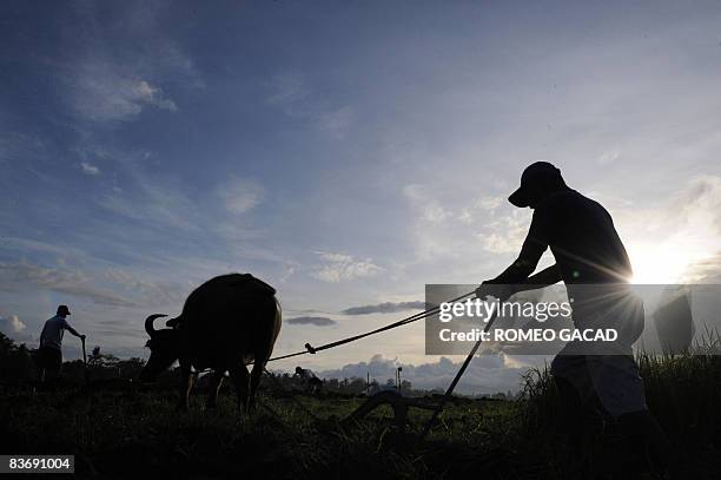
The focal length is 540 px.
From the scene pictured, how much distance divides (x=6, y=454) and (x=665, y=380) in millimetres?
6402

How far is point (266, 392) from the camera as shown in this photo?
13.9m

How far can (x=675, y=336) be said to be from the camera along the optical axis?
8.05m

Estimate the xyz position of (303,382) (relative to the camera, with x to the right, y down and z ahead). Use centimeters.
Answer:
(-232, 578, 2177)

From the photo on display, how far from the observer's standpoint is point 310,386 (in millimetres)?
20406

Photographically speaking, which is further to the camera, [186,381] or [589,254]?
[186,381]

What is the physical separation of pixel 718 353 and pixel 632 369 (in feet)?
13.0

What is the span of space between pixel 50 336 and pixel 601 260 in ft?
42.7

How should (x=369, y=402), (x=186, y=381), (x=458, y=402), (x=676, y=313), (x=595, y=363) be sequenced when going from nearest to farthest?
(x=595, y=363), (x=369, y=402), (x=186, y=381), (x=676, y=313), (x=458, y=402)

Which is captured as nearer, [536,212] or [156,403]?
[536,212]

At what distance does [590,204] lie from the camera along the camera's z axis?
411 centimetres

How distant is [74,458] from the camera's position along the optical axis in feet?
13.1

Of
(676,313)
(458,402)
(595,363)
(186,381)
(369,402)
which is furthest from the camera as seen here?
(458,402)

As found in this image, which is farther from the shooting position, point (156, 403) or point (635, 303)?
point (156, 403)

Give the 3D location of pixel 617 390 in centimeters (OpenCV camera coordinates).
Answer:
(174, 102, 364)

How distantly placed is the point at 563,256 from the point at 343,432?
2.26m

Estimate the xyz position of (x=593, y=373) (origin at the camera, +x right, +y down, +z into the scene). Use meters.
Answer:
(1.67, 0.95, 3.85)

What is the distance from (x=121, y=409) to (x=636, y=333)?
18.9 feet

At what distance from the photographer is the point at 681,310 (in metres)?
10.0

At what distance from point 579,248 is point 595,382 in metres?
0.97

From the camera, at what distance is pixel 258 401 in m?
7.54

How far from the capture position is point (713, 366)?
634 cm

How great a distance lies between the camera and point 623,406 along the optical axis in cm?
357
